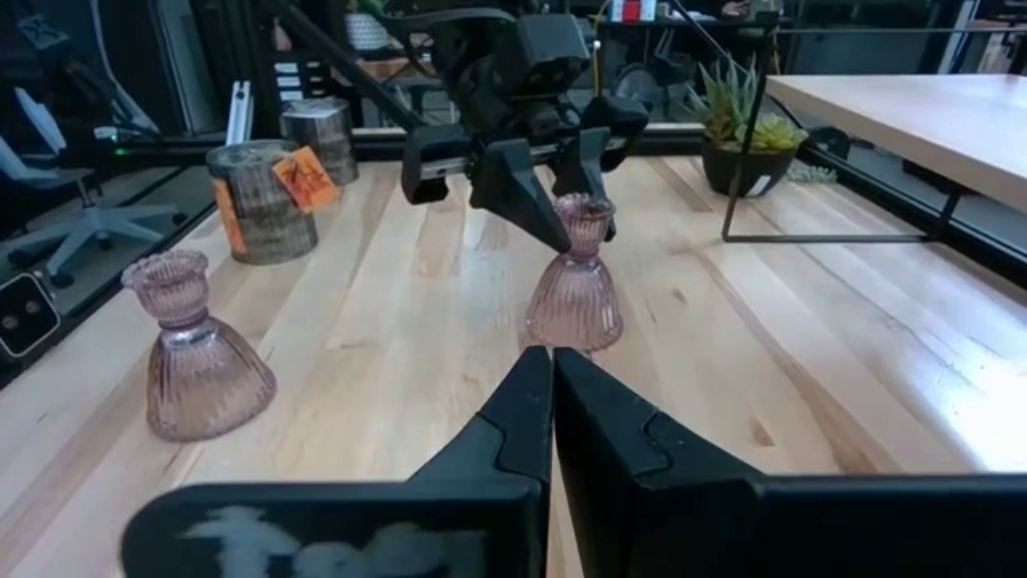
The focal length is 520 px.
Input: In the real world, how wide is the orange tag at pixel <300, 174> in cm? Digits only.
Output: 3.4
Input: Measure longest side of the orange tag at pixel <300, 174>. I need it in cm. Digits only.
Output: 4.8
